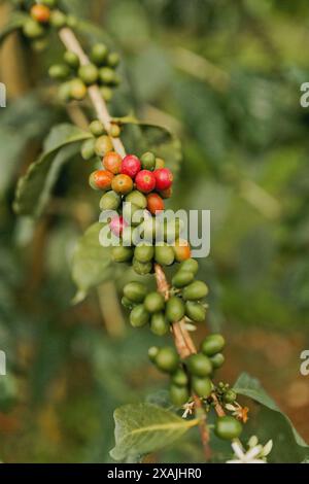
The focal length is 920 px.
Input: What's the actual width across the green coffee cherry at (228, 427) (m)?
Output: 0.014
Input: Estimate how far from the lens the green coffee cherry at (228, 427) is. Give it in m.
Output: 0.476
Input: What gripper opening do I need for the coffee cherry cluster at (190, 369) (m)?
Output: 0.033
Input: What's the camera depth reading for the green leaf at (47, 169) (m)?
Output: 0.613
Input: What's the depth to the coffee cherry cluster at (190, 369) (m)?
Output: 0.480
